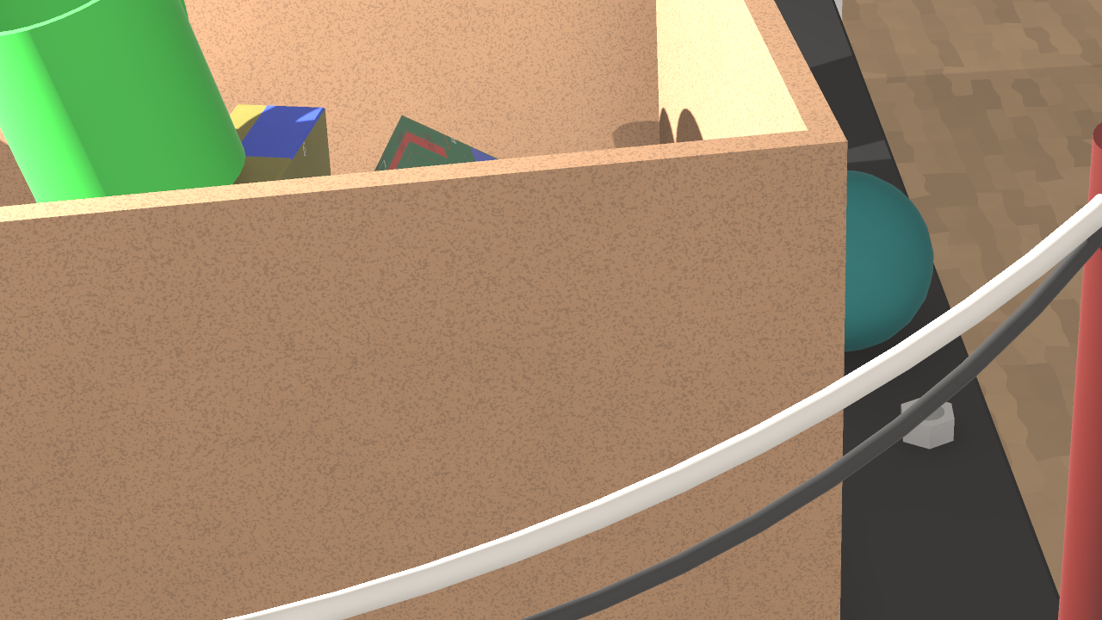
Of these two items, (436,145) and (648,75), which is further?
(648,75)

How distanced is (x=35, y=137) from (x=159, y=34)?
5.4cm

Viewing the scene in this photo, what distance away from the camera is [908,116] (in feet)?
9.14

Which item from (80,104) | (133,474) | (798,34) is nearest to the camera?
(133,474)

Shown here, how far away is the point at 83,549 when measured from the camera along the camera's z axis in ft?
2.26

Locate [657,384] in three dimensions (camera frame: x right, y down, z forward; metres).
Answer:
(0.030, 0.021, 0.684)

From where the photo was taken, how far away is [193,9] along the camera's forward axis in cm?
92.1

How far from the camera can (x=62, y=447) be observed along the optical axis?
0.67 meters

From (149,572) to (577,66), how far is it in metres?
0.33

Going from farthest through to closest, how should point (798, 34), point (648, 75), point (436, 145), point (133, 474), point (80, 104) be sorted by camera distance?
point (798, 34) → point (648, 75) → point (436, 145) → point (80, 104) → point (133, 474)

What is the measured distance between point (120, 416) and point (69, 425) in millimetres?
14

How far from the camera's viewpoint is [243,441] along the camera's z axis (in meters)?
0.68

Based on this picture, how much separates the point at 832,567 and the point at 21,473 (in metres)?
0.24

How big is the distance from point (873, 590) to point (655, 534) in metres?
0.16

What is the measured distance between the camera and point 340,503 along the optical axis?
2.267ft

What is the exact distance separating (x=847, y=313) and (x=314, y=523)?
31.6cm

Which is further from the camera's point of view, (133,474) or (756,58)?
(756,58)

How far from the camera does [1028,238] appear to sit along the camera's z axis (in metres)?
2.52

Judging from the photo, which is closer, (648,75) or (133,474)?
(133,474)

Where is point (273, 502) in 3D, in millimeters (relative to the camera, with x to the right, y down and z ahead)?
(-79, 55, 688)

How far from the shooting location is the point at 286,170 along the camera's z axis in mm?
855

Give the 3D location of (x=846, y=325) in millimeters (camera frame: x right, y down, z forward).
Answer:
(116, 6, 948)

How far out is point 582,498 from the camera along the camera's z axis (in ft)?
2.30
